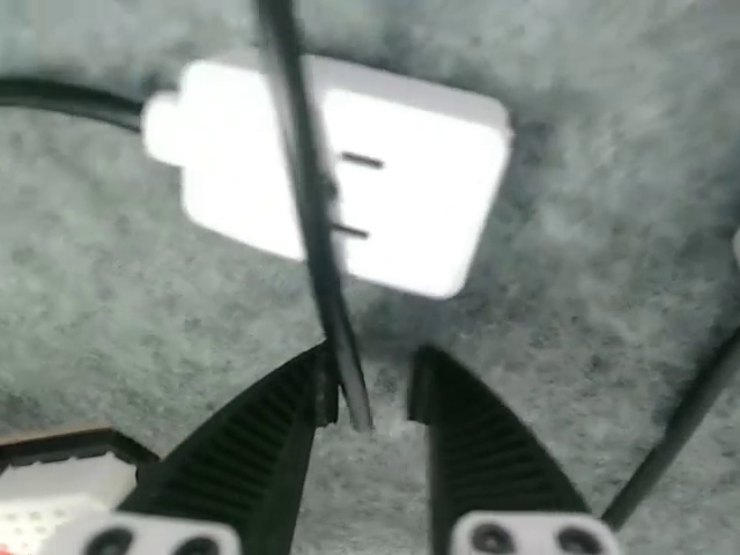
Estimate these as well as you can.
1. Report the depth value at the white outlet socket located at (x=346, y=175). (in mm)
81 millimetres.
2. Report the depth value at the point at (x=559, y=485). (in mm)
85 millimetres.
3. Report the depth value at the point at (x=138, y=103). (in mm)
100 millimetres.
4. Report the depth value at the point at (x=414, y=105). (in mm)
75 millimetres.
